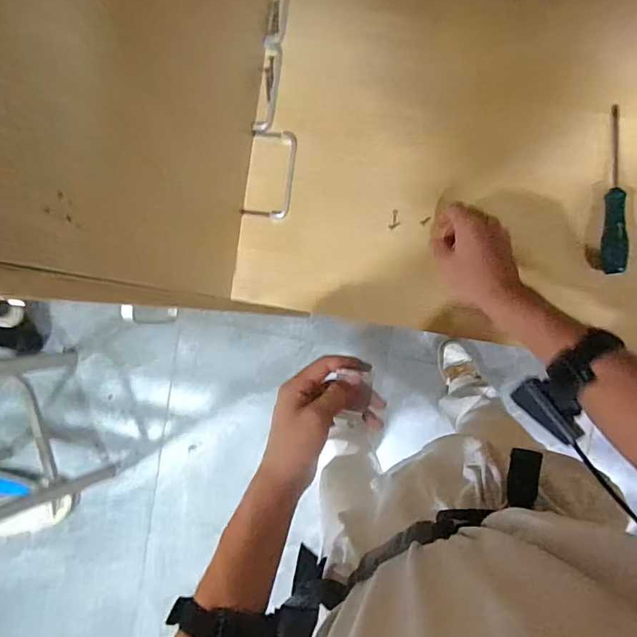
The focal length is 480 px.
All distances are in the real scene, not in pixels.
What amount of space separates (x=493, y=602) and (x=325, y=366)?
0.239m

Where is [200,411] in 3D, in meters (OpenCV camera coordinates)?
(-0.338, 0.275, 1.408)

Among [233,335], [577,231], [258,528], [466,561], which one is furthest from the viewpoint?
[233,335]

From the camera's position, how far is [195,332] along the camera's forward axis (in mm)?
1395

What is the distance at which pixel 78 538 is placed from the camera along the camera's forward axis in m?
1.443

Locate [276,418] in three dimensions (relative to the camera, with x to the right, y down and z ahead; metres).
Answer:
(-0.036, 0.089, 0.423)

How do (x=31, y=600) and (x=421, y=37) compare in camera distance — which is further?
(x=31, y=600)

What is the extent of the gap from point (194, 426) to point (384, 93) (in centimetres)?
109.0

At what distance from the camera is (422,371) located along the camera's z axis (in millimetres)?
1336

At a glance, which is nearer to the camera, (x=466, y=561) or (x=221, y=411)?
(x=466, y=561)

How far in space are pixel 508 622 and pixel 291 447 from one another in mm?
212

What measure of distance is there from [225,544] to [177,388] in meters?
1.090

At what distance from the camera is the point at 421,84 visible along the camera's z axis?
59.2 centimetres

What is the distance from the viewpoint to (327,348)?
132.6cm

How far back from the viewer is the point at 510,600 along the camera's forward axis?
0.254 m

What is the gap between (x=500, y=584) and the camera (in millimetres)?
276

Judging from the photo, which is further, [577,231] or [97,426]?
[97,426]

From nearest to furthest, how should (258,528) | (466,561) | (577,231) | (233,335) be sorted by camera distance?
1. (466,561)
2. (258,528)
3. (577,231)
4. (233,335)

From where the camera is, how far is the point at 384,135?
0.603 metres

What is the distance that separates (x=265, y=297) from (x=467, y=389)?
2.565 ft

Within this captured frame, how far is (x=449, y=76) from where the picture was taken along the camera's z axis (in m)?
0.583

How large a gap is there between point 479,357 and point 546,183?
0.767m

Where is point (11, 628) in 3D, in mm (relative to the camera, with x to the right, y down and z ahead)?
(-945, 963, 1494)
